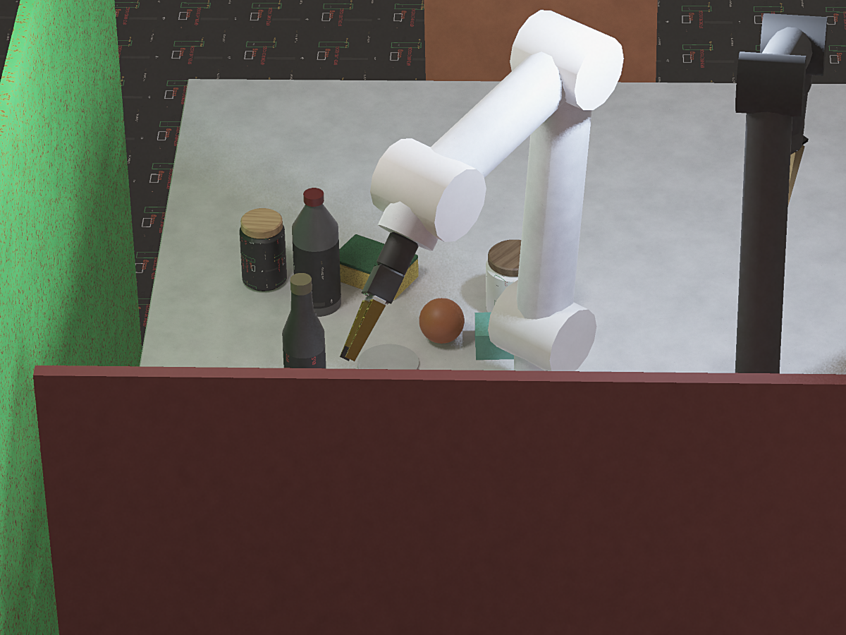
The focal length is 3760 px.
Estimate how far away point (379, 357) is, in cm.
548.3
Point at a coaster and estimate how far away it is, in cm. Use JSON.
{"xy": [388, 358], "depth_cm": 548.1}
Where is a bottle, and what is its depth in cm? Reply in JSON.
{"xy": [318, 252], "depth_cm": 550.2}
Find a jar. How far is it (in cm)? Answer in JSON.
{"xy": [263, 250], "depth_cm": 557.4}
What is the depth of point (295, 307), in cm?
526.9
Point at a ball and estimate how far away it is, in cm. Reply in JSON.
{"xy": [441, 320], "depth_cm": 546.9}
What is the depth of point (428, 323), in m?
5.475
